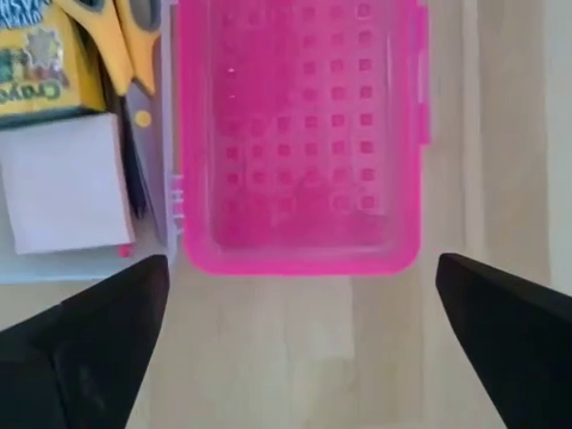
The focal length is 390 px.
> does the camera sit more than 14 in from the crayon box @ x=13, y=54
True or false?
false
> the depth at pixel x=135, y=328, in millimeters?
Maybe 88 mm.
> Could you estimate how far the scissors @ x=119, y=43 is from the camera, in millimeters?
Depth: 209 mm.
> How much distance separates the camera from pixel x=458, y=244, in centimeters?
27.0 cm from the camera.
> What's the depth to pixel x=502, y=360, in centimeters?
Roughly 8.5 cm from the viewpoint.
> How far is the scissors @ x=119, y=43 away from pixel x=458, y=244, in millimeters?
Roughly 249 mm.
